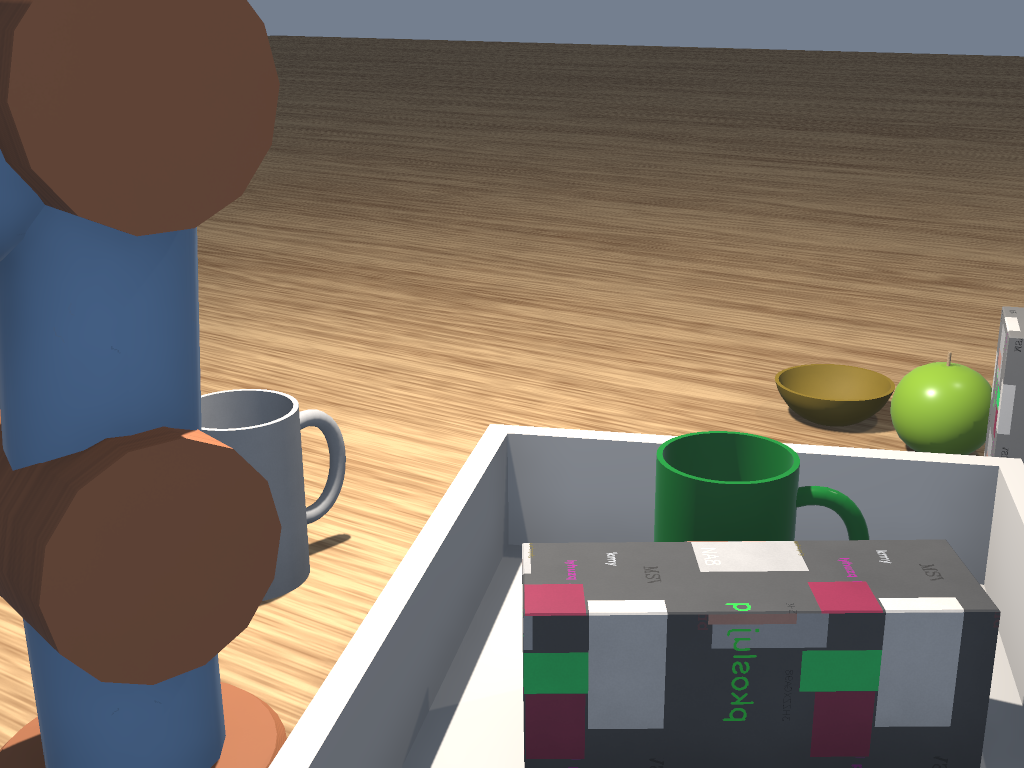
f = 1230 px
**What's the depth to the surface at <679, 766>?**
Approximately 53.3 cm.

**What's the depth to the surface at <833, 724>?**
Approximately 52.6 cm.

**What's the depth to the box @ <754, 655>?**
Approximately 51.5 cm.

**What's the depth to the bowl @ <834, 387>?**
Approximately 98.6 cm.

**What's the depth to the surface at <687, 713>?**
Approximately 52.4 cm.

